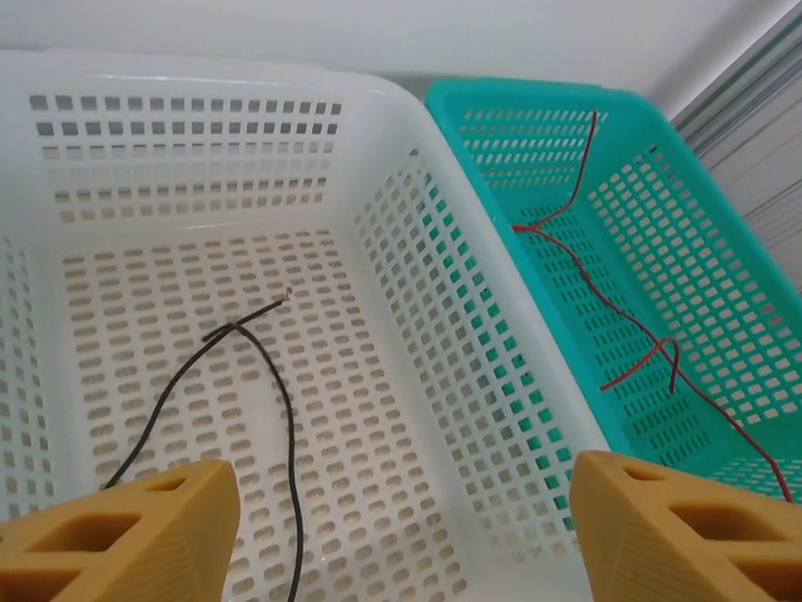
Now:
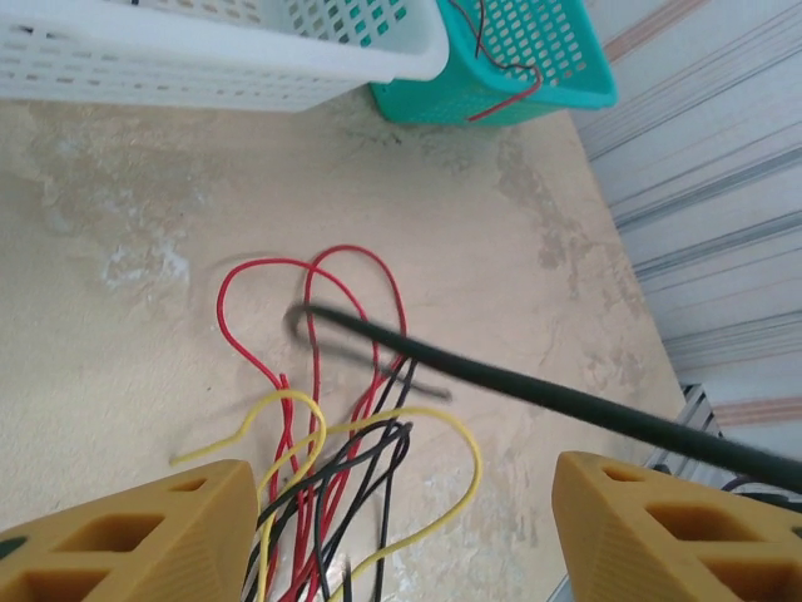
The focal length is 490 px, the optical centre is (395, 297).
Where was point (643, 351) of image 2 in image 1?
out of view
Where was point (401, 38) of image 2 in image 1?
hidden
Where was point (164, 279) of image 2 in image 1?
out of view
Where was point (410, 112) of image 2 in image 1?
hidden
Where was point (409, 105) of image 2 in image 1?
hidden
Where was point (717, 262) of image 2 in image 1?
out of view
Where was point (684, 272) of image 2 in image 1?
out of view
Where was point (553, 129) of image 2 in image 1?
hidden
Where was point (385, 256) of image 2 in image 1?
out of view
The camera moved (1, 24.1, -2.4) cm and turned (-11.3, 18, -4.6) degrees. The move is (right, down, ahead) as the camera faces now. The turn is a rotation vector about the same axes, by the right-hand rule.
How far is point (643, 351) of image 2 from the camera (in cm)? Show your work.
Same point in image 1: out of view, so can't triangulate
Estimated depth ≈ 59.1 cm
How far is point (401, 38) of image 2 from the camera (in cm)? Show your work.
Same point in image 1: hidden, so can't triangulate
Estimated depth ≈ 29.0 cm
